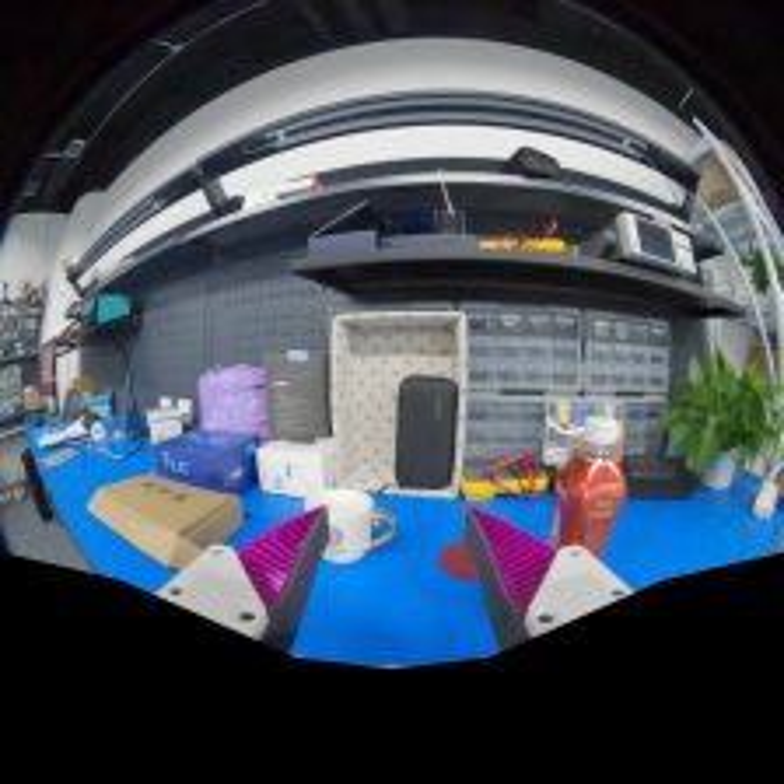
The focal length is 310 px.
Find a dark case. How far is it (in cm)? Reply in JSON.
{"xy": [425, 428], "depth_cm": 55.7}
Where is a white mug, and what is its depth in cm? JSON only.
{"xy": [348, 526], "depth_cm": 33.9}
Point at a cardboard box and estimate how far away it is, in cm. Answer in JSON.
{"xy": [162, 516], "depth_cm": 29.2}
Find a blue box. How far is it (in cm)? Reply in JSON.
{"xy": [201, 456], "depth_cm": 46.7}
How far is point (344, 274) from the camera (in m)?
0.60
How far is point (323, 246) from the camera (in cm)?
57.1
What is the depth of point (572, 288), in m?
0.63
